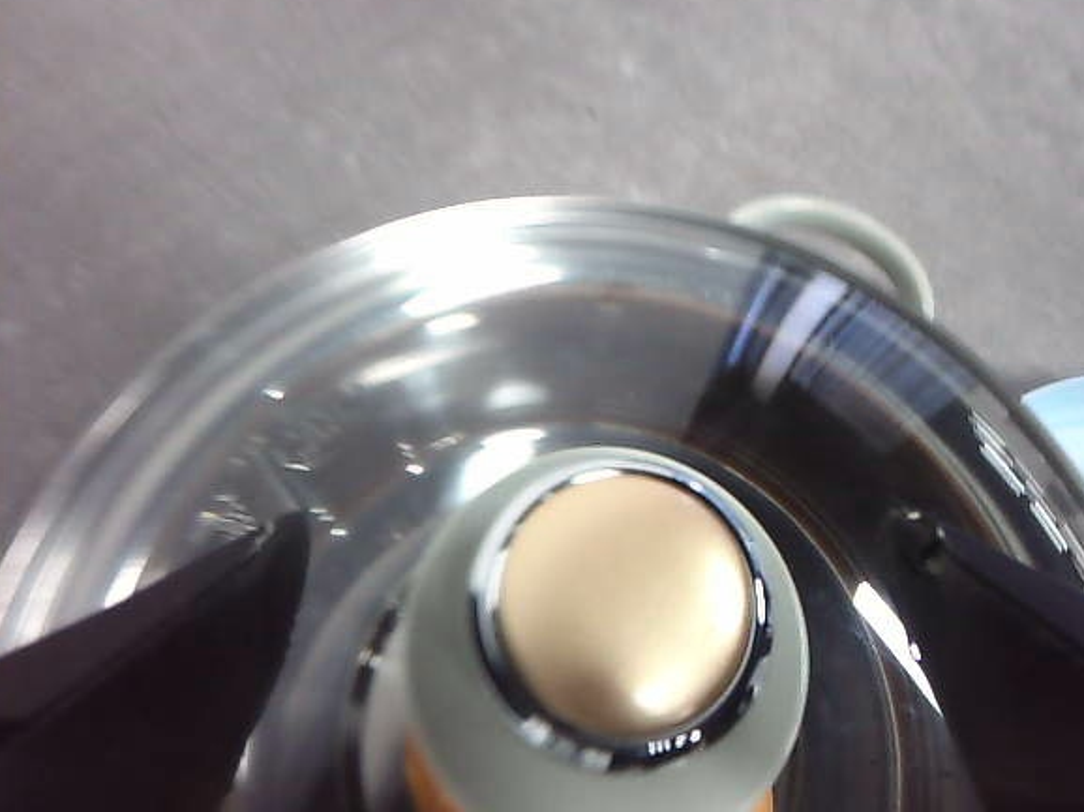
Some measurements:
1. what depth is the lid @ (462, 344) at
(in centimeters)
23.4 centimeters.
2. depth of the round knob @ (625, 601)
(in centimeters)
13.0 centimeters.
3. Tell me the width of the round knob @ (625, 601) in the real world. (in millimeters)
39 millimeters.
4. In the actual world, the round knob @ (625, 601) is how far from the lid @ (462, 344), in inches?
4.7 inches.
